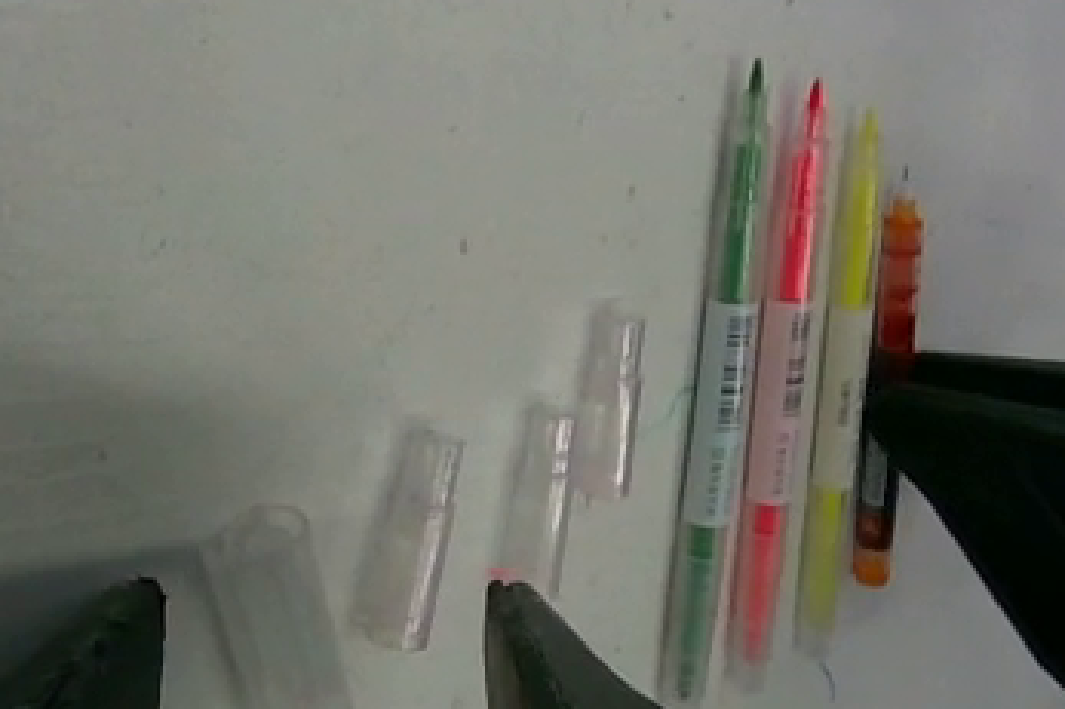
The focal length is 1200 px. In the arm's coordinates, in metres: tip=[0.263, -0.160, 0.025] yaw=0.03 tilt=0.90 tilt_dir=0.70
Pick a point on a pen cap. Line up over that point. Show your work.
Pen cap: pixel (259, 566)
Spot straight below the gripper: (238, 551)
Gap right in the image ≈ 0.004 m
Gap up in the image ≈ -0.003 m
Image right, in the arm's axes = (cos(yaw), sin(yaw)) = (cos(0.03), sin(0.03)) = (1.000, 0.030)
Image up, in the arm's axes = (-sin(yaw), cos(yaw)) = (-0.030, 1.000)
Move = gap right * image right + gap up * image up = 0.004 * (1.000, 0.030) + (-0.003) * (-0.030, 1.000) = (0.004, -0.003) m
Goal = tip + move = (0.263, -0.160) + (0.004, -0.003) = (0.267, -0.163) m
Distance to move = sqrt(0.004^2 + (-0.003)^2) = 0.005 m
Lined up before the move (within 0.02 m)? 0.005 < 0.02, so yes
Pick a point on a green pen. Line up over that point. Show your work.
Green pen: pixel (725, 372)
Spot straight below the gripper: (238, 551)
Gap right in the image ≈ 0.117 m
Gap up in the image ≈ 0.000 m
Image right, in the arm's axes = (cos(yaw), sin(yaw)) = (cos(0.03), sin(0.03)) = (1.000, 0.030)
Image up, in the arm's axes = (-sin(yaw), cos(yaw)) = (-0.030, 1.000)
Move = gap right * image right + gap up * image up = 0.117 * (1.000, 0.030) + 0.000 * (-0.030, 1.000) = (0.117, 0.004) m
Goal = tip + move = (0.263, -0.160) + (0.117, 0.004) = (0.380, -0.156) m
Distance to move = sqrt(0.117^2 + 0.004^2) = 0.117 m
Lined up before the move (within 0.02 m)? 0.117 >= 0.02, so no
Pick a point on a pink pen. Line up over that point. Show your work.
Pink pen: pixel (787, 320)
Spot straight below the gripper: (238, 551)
Gap right in the image ≈ 0.143 m
Gap up in the image ≈ 0.007 m
Image right, in the arm's axes = (cos(yaw), sin(yaw)) = (cos(0.03), sin(0.03)) = (1.000, 0.030)
Image up, in the arm's axes = (-sin(yaw), cos(yaw)) = (-0.030, 1.000)
Move = gap right * image right + gap up * image up = 0.143 * (1.000, 0.030) + 0.007 * (-0.030, 1.000) = (0.143, 0.011) m
Goal = tip + move = (0.263, -0.160) + (0.143, 0.011) = (0.406, -0.149) m
Distance to move = sqrt(0.143^2 + 0.011^2) = 0.143 m
Lined up before the move (within 0.02 m)? 0.143 >= 0.02, so no
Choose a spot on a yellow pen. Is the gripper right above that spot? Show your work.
Yellow pen: pixel (848, 326)
Spot straight below the gripper: (238, 551)
Gap right in the image ≈ 0.179 m
Gap up in the image ≈ -0.002 m
Image right, in the arm's axes = (cos(yaw), sin(yaw)) = (cos(0.03), sin(0.03)) = (1.000, 0.030)
Image up, in the arm's axes = (-sin(yaw), cos(yaw)) = (-0.030, 1.000)
Move = gap right * image right + gap up * image up = 0.179 * (1.000, 0.030) + (-0.002) * (-0.030, 1.000) = (0.179, 0.003) m
Goal = tip + move = (0.263, -0.160) + (0.179, 0.003) = (0.442, -0.157) m
Distance to move = sqrt(0.179^2 + 0.003^2) = 0.179 m
Lined up (within 0.02 m)? 0.179 >= 0.02, so no
